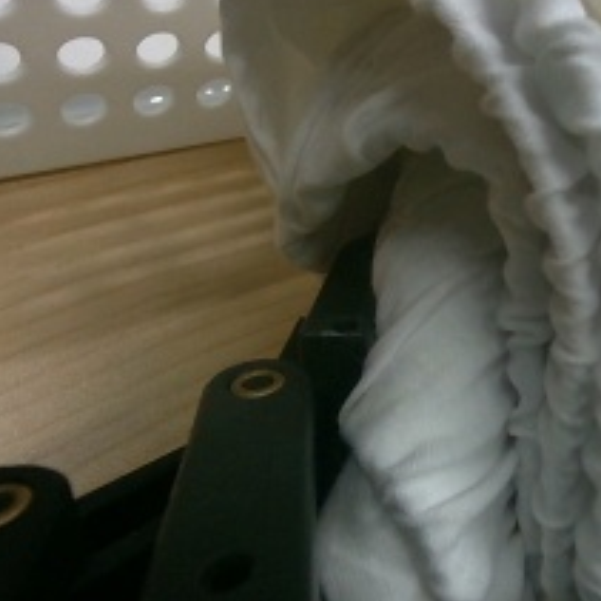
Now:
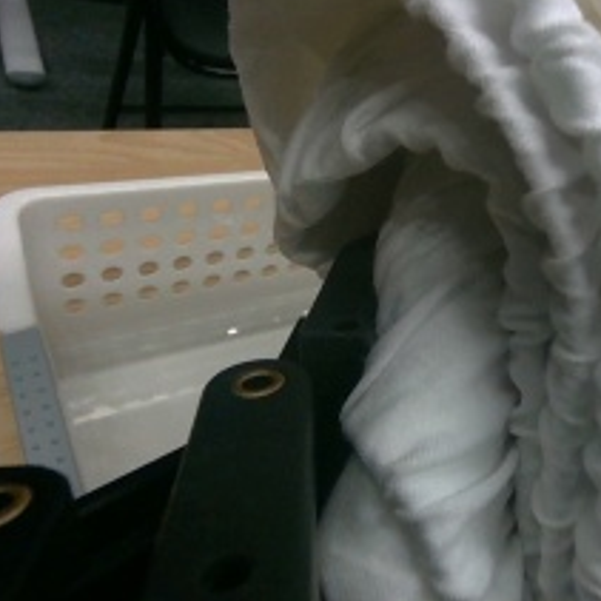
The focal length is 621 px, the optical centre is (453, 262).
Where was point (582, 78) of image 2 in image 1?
moved
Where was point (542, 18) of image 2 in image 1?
moved
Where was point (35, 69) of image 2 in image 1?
out of view
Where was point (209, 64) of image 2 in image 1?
out of view
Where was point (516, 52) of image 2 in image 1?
moved
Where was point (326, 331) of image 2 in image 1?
on the gripper
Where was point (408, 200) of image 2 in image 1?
on the gripper
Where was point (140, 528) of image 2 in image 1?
on the gripper
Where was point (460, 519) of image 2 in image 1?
moved
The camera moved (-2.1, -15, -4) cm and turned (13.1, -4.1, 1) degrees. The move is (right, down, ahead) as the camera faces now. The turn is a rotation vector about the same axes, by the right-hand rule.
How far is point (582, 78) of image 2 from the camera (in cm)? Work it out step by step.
Same point in image 1: it moved, so can't triangulate
Depth: about 5.7 cm
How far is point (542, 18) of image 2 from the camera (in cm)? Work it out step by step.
Same point in image 1: it moved, so can't triangulate
Depth: about 5.8 cm
